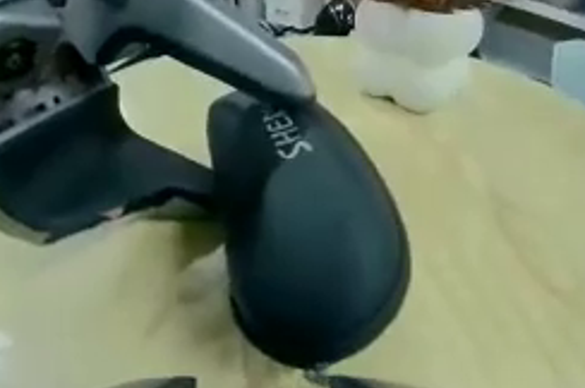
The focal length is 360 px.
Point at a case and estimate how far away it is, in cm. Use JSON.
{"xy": [310, 228], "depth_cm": 10.9}
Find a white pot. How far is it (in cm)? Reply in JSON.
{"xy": [418, 49], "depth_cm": 24.1}
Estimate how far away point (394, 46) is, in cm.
25.3
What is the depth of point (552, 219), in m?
0.179
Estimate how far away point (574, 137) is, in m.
0.248
